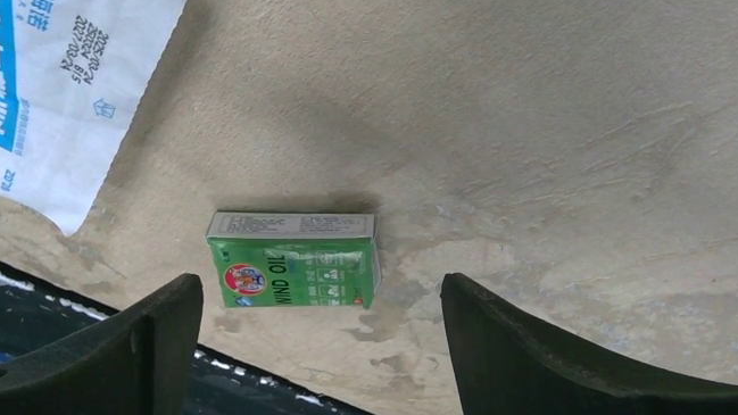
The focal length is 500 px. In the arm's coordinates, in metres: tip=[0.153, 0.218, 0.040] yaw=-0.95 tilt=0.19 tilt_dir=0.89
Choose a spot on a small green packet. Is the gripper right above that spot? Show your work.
Small green packet: at (291, 258)
Where the gripper would land: (324, 244)
Error right in the picture ≈ -0.011 m
Error up in the picture ≈ -0.005 m
Picture right, in the arm's axes = (cos(yaw), sin(yaw)) = (cos(-0.95), sin(-0.95)) = (0.582, -0.813)
Picture up, in the arm's axes = (-sin(yaw), cos(yaw)) = (0.813, 0.582)
Move = error right * picture right + error up * picture up = -0.011 * (0.582, -0.813) + (-0.005) * (0.813, 0.582) = (-0.010, 0.006) m
Target = tip + move = (0.153, 0.218) + (-0.010, 0.006) = (0.143, 0.224) m
Distance to move = sqrt((-0.010)^2 + 0.006^2) = 0.012 m
Lined up (within 0.02 m)? 0.012 < 0.02, so yes
